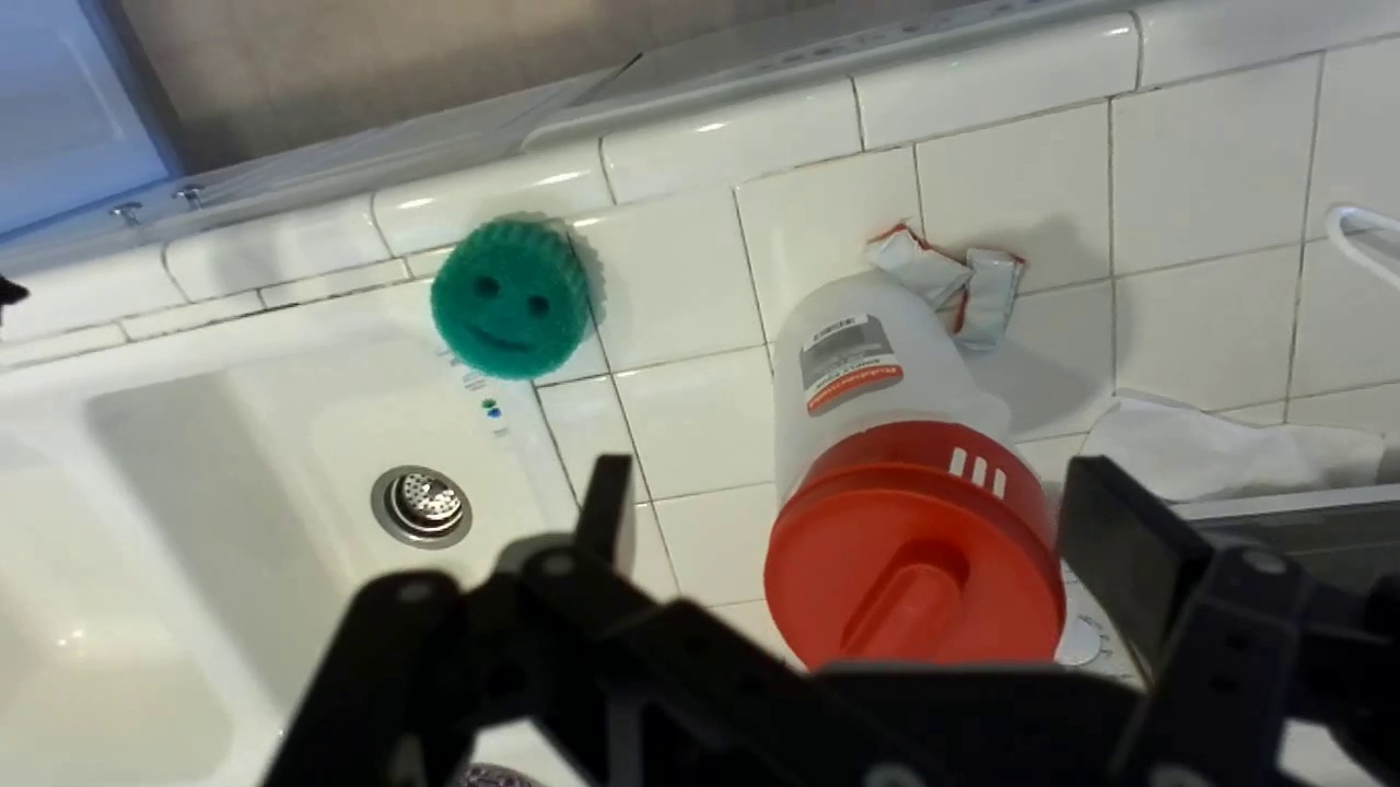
How wide should I open the fingers to get around the green scrubber located at x=511, y=297? (in centimetres) Tell me briefly.
Answer: The breadth of the green scrubber located at x=511, y=297 is about 10.1 cm.
What's the depth of the sink located at x=220, y=493 in this frame? (in centimetres) Tell me briefly.
Answer: From where the picture was taken, the sink located at x=220, y=493 is about 78.6 cm away.
